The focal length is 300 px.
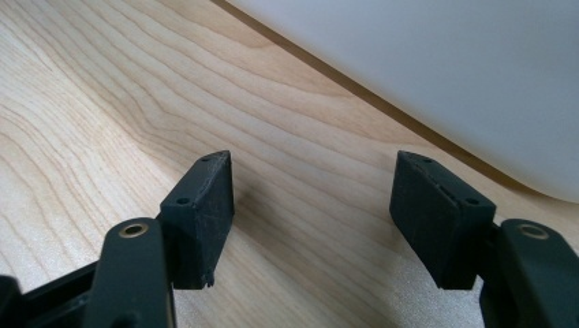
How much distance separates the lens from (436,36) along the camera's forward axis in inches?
3.41

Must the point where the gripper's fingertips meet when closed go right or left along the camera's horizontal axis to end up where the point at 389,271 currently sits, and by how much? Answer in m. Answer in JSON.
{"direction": "right", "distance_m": 0.024}

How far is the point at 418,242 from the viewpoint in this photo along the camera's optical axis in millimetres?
80

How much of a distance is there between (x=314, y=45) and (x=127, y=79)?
0.288 feet

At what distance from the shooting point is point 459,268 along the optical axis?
0.224 ft

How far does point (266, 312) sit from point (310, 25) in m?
0.106

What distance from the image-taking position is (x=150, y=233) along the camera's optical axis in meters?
0.062

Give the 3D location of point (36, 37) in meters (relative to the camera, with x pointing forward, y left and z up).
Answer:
(0.152, 0.131, 0.065)

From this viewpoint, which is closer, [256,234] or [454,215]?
[454,215]

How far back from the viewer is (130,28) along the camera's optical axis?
156mm

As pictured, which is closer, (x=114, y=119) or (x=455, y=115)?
(x=455, y=115)

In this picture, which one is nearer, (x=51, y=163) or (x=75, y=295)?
(x=75, y=295)

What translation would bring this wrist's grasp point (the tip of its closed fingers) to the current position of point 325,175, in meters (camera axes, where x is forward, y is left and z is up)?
(0.001, -0.005, 0.002)

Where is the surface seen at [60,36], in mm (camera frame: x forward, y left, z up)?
(153, 118, 66)

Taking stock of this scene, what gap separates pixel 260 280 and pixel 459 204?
0.206ft

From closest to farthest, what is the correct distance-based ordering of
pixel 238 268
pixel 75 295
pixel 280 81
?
pixel 75 295 → pixel 238 268 → pixel 280 81

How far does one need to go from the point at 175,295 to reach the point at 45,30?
0.518 ft

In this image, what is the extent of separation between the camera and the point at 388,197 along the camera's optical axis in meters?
0.109

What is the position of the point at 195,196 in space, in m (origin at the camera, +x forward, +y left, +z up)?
(0.067, 0.021, -0.007)

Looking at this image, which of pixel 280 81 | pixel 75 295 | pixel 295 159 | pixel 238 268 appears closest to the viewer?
pixel 75 295

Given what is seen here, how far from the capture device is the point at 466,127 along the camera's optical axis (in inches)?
4.00

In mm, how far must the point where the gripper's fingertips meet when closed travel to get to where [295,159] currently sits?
11

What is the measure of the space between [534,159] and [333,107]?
0.238 feet

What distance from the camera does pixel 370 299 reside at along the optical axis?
0.093 m

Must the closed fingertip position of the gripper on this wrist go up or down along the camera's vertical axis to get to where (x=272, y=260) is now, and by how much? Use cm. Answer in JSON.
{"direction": "down", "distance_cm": 2.5}

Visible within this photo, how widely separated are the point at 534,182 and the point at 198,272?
11.0 centimetres

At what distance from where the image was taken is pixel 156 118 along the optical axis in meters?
0.127
